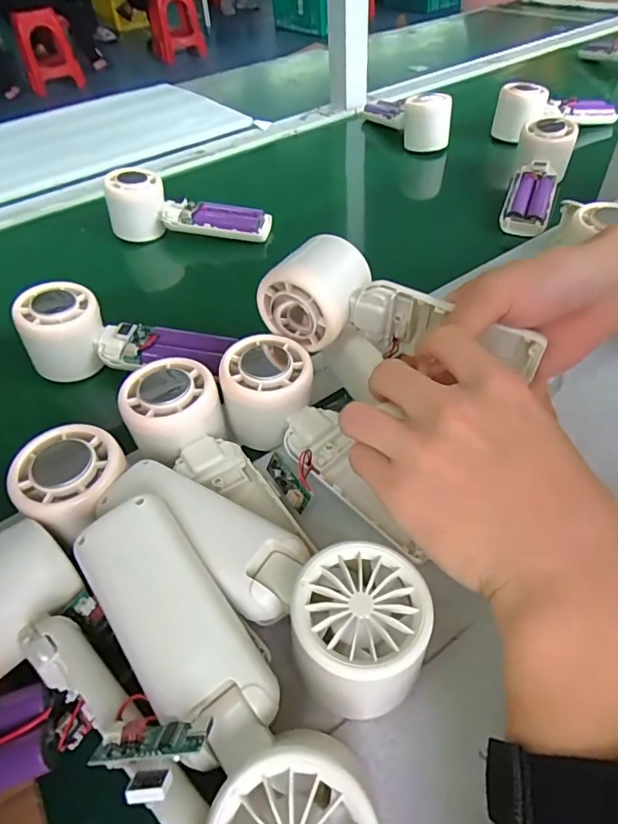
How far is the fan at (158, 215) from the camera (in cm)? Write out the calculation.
Edge pixels: (108, 216), (272, 217)
Actual span: about 16.4 cm
Span in pixels = sqrt((272 - 108)^2 + (217 - 216)^2) = 164 px
Focal length: about 510 px
Distance = focal length * actual span / span in pixels = 510 * 16.4 / 164 = 51.0 cm
